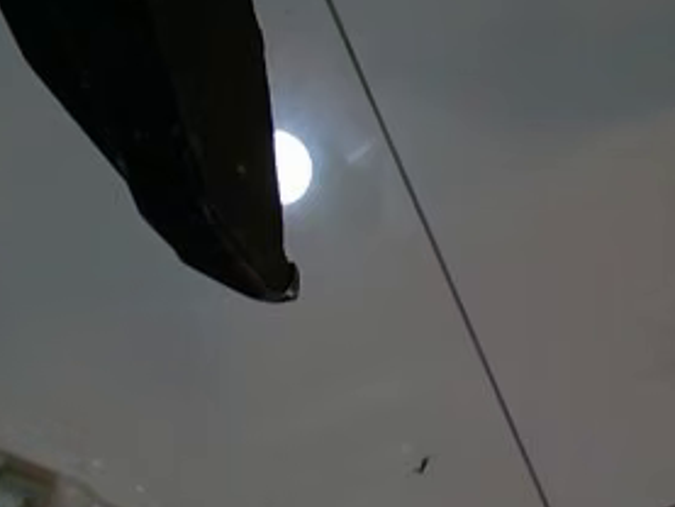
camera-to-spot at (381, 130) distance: 67.4 cm
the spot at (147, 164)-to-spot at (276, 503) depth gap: 67.7 cm
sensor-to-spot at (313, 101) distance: 67.4 cm
